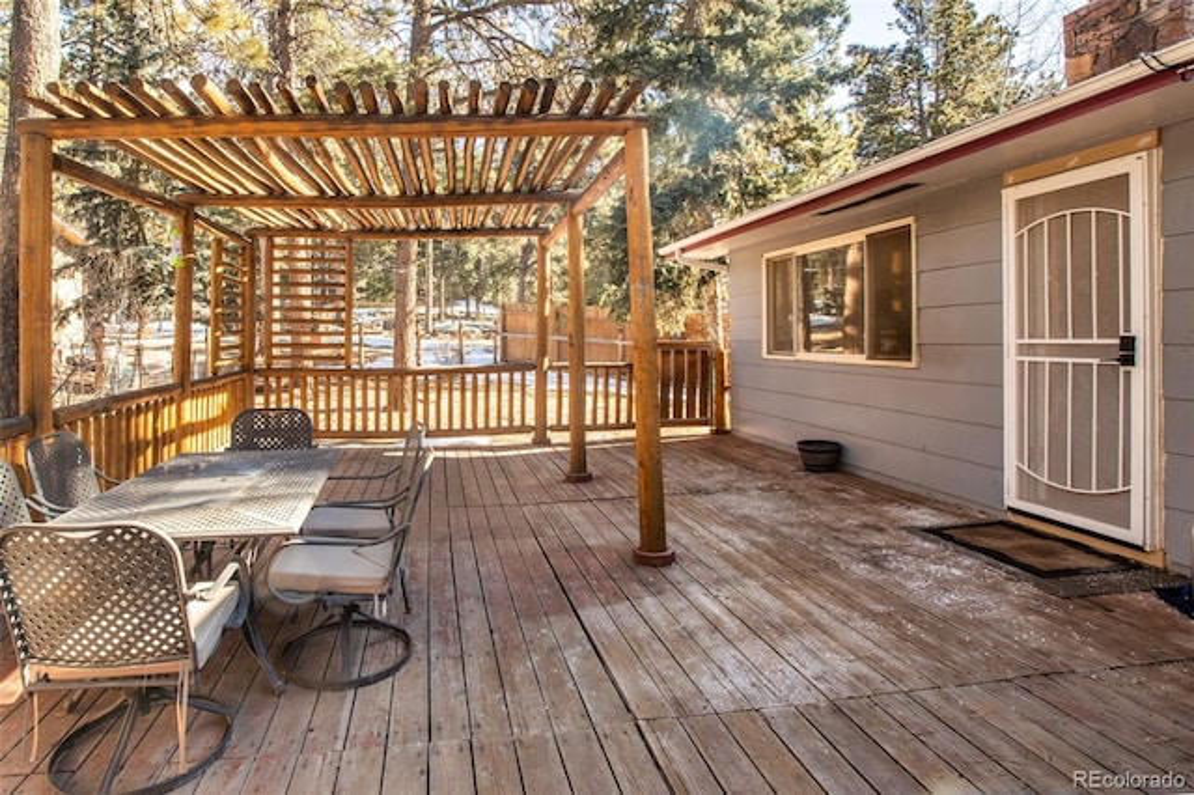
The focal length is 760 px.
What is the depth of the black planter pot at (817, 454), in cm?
631.2
